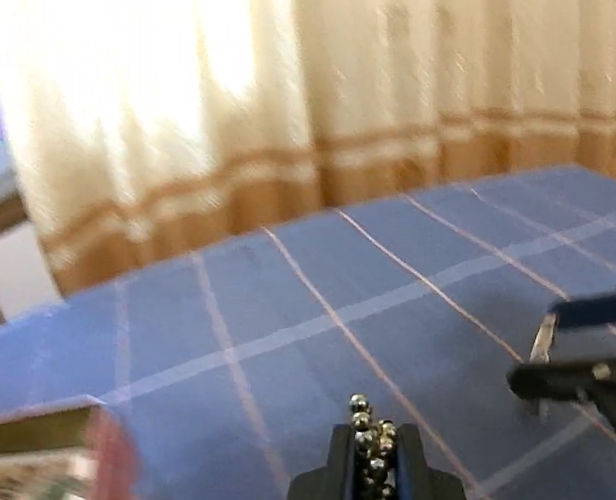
Q1. Would you say the blue checked tablecloth at <240, 335> or the point at <425, 498> is farther from the camera?
A1. The blue checked tablecloth at <240, 335>, by depth.

Q2. Taking 100 cm as the threshold, is the point at <87, 59> beyond it from the camera?
A2. no

Q3. Guess how far the point at <332, 60> is from the lens. Measure in centimeters.
A3. Roughly 80.2 cm.

Q4. The point at <332, 119> — depth? Measure in centimeters.
A4. About 84.6 cm.

Q5. Estimate how far from the lens the point at <27, 373> is. Measure in centimeters.
A5. 34.0 cm or so.

